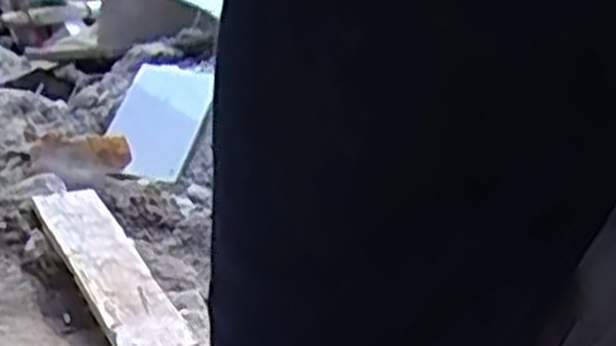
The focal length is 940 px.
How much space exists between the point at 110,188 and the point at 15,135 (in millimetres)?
182

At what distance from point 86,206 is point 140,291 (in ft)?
0.477

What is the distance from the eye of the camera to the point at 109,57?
4.485 ft

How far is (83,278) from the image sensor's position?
34.05 inches

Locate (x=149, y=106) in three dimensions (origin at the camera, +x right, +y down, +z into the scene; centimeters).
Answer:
(-19.1, -7.9, 112.9)

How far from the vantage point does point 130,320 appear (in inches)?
32.61

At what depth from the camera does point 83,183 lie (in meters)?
1.032

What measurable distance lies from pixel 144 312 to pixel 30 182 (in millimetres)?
237

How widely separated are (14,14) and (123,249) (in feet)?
2.756

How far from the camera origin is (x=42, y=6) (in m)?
1.753

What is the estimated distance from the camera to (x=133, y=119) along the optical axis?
1.110m

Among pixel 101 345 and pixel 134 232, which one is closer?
pixel 101 345

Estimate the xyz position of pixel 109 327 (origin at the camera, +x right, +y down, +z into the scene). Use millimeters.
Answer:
(-173, 135, 809)

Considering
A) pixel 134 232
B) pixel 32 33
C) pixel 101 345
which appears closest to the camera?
pixel 101 345

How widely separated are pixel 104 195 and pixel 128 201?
0.031 metres

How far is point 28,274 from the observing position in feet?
2.948

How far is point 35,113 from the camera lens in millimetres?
1191

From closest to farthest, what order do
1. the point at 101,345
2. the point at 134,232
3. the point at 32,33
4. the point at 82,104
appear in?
the point at 101,345
the point at 134,232
the point at 82,104
the point at 32,33

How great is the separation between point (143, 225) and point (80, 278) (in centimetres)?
15.1

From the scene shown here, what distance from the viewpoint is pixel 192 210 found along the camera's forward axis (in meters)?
1.056

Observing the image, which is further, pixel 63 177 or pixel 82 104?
pixel 82 104

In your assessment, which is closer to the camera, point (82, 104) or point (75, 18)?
point (82, 104)

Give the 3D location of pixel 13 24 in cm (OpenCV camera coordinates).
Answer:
(-49.6, -24.9, 157.9)
